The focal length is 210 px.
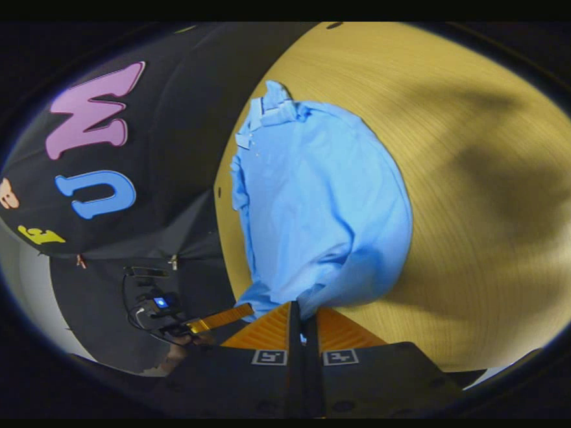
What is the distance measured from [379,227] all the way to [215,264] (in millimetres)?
1117

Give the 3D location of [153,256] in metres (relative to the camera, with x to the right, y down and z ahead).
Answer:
(-0.706, 0.245, 0.921)

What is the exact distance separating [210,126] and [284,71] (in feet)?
1.11

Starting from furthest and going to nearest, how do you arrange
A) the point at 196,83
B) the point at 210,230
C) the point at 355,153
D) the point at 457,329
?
the point at 210,230 → the point at 196,83 → the point at 355,153 → the point at 457,329

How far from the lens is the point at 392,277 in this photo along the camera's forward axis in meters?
0.17

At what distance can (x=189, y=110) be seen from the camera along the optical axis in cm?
48.4

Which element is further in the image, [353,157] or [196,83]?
[196,83]

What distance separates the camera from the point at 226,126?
2.080 feet

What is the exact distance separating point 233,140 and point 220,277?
96.5 centimetres

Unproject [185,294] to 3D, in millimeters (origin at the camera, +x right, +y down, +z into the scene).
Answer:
(-677, 599, 1177)

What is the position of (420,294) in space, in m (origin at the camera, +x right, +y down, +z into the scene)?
(0.125, 0.085, 0.151)

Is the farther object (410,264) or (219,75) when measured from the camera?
(219,75)

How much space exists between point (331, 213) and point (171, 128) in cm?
55.7

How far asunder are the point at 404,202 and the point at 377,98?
0.444ft

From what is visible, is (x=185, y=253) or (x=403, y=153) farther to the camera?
(x=185, y=253)

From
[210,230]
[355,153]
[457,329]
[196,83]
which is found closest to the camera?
[457,329]

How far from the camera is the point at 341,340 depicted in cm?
8.4

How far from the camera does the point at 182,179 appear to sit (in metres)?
0.74

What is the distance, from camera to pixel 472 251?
0.11 meters

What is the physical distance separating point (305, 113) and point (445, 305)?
31.9 centimetres

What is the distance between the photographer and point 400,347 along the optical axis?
63 mm

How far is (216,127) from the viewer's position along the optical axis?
61.3cm

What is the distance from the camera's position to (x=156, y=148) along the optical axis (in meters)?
0.53
